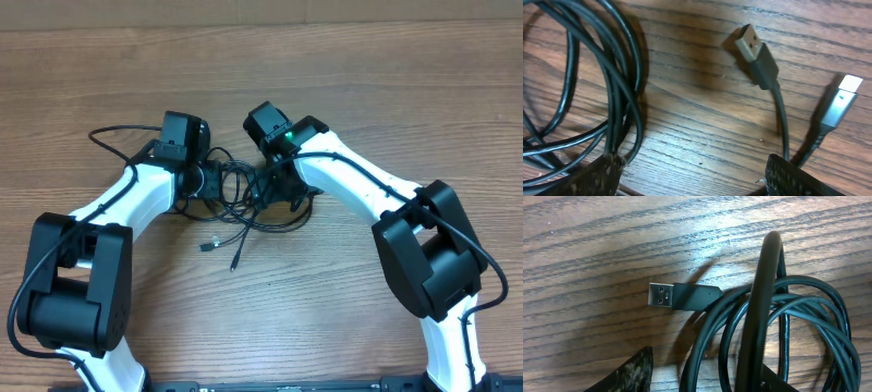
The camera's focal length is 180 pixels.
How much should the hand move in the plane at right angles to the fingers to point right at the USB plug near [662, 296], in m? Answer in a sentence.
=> 0.019 m to the left and 0.028 m up should do it.
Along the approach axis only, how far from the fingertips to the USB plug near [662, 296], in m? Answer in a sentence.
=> It's 0.016 m.
